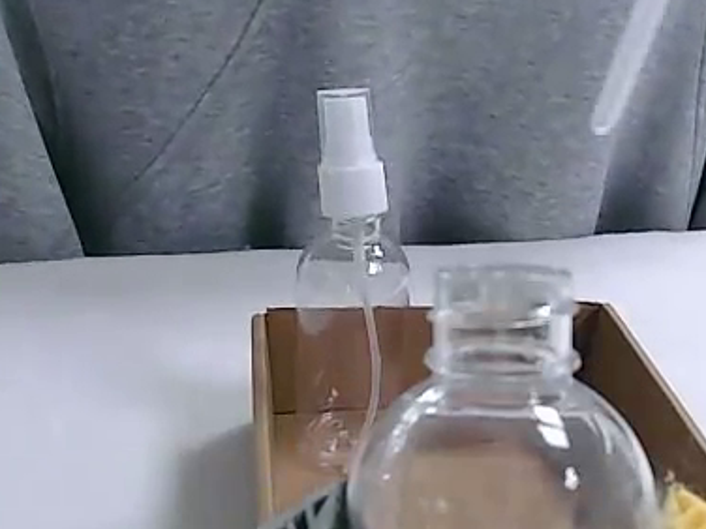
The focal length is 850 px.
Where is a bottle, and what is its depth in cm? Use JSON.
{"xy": [353, 269], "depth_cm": 31.7}
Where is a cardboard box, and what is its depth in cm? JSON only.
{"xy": [616, 366], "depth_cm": 37.5}
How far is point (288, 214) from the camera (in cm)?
51.8
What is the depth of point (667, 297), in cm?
48.9
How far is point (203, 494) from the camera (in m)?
0.33
